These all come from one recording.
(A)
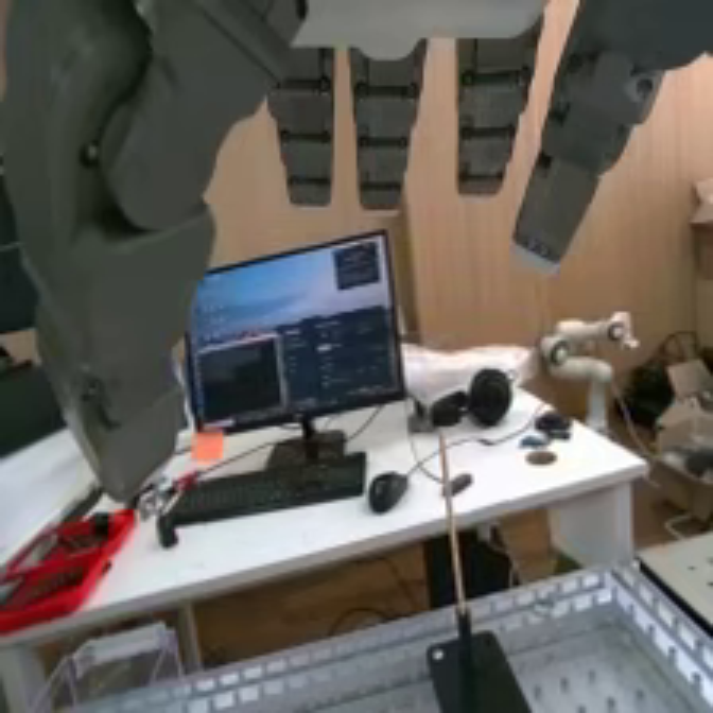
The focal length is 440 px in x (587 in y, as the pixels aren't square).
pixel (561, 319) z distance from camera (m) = 2.864
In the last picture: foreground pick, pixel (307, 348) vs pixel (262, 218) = pixel (307, 348)
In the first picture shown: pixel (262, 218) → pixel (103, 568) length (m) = 2.101
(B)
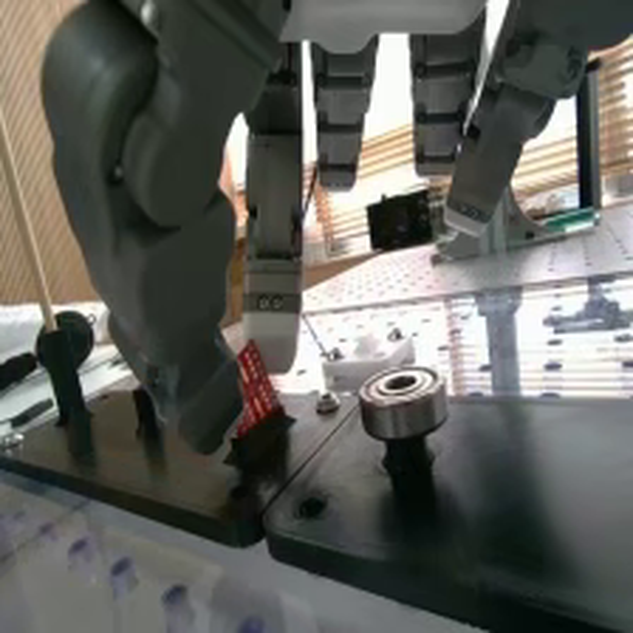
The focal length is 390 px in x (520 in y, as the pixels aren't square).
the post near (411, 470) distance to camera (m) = 0.104
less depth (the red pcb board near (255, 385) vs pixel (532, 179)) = red pcb board near (255, 385)
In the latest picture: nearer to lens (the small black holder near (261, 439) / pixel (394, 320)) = small black holder near (261, 439)
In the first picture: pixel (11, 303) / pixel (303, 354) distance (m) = 0.756
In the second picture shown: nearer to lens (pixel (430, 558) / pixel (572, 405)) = pixel (430, 558)
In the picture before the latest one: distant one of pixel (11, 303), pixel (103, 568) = pixel (11, 303)
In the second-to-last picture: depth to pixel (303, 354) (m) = 1.110
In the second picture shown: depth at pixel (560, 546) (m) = 0.072
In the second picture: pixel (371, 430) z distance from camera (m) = 0.104
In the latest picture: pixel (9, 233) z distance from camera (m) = 2.133
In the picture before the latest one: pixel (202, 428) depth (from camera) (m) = 1.125
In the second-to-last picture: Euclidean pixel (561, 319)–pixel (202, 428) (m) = 2.475
